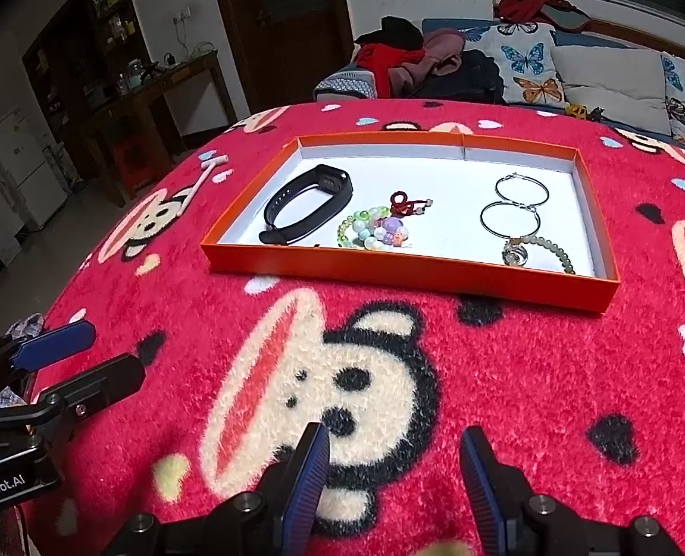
> Next, the distance between the orange tray at 409,276 and the red knot charm at 407,203. A rough figure will do. Answer in a sentence.
The Euclidean distance from the orange tray at 409,276 to the red knot charm at 407,203 measures 8cm.
> how much behind the pendant at 515,253 is the red knot charm at 407,203
A rough figure will do. Answer in a sentence.
The camera's distance to the red knot charm at 407,203 is greater than its distance to the pendant at 515,253 by 5cm.
> For this image, determine the depth of the orange tray at 409,276. A rough figure will do. Answer in a sentence.
Measured from the camera, the orange tray at 409,276 is 21cm away.
> Depth of the point at 168,380 from the viewer? A rough figure will do. Answer in a sentence.
The point at 168,380 has a depth from the camera of 21cm.
> Depth order question: does the point at 175,359 come after the point at 187,534 going away from the camera?
Yes.
> How far away from the viewer does the point at 513,401 sit? A rough figure will do. Answer in a sentence.
The point at 513,401 sits 15cm from the camera.
